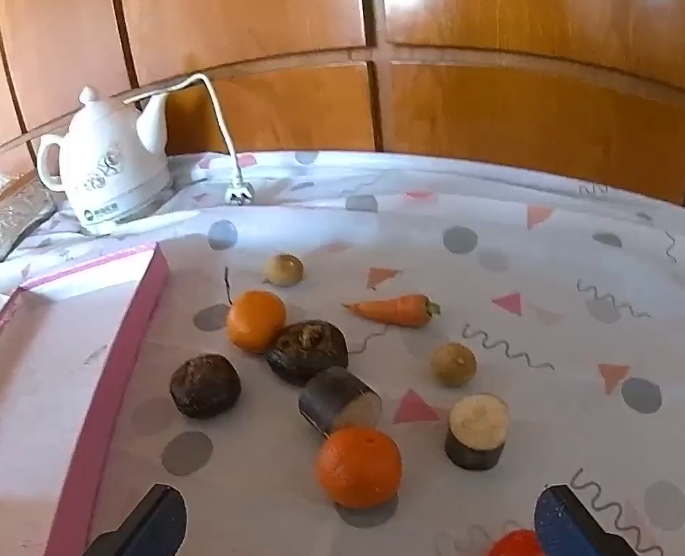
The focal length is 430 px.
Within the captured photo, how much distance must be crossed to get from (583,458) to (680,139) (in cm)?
40.1

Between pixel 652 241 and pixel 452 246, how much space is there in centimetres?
19.3

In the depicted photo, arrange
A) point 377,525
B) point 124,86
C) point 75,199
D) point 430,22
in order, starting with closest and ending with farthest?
point 377,525 → point 430,22 → point 75,199 → point 124,86

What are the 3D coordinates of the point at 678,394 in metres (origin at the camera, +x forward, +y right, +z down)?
(0.210, 0.223, 0.065)

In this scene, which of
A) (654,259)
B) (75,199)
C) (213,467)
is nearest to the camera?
(213,467)

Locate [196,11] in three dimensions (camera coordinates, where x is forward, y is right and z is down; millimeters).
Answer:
(470, -194, -371)

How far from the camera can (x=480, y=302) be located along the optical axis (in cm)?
30.6

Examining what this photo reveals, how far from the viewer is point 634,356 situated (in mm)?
243

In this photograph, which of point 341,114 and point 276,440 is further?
point 341,114

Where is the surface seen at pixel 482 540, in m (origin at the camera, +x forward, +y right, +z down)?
(0.158, 0.064, 0.117)

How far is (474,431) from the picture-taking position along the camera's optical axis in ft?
0.618

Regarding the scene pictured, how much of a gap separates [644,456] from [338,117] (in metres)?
0.475

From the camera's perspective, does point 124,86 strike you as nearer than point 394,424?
No

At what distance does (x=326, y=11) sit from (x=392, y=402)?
437 mm

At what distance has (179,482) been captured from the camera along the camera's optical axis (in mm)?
196

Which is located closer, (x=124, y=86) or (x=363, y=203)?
(x=363, y=203)

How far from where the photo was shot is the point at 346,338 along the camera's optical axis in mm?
284

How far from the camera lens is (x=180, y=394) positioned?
22.7 cm

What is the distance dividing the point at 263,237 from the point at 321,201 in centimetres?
6.6

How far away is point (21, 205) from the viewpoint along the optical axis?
0.585 meters

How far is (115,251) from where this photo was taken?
0.416 m

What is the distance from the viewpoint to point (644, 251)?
31.7 cm

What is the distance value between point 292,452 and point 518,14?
0.457 meters
